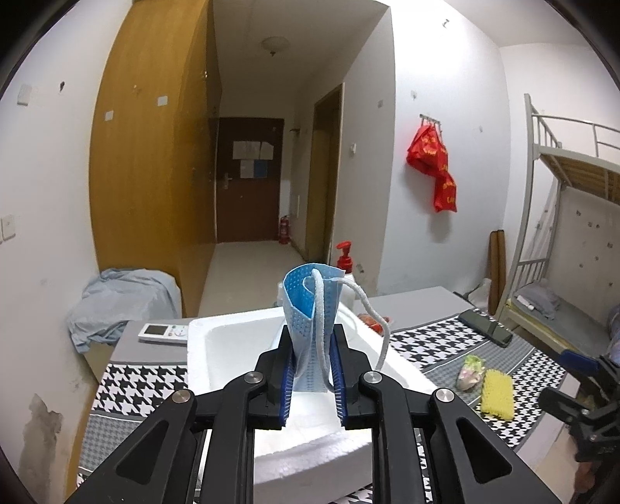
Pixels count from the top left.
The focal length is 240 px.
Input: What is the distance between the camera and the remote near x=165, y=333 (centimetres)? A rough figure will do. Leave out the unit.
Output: 40
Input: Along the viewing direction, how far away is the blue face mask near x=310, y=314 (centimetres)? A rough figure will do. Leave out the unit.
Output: 9
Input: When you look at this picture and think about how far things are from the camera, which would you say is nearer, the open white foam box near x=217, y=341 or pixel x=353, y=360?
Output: pixel x=353, y=360
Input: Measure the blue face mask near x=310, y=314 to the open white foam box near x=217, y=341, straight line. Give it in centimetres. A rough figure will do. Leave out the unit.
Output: 17
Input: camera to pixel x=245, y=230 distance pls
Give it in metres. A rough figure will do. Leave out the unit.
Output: 3.77
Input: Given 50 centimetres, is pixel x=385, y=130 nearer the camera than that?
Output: No
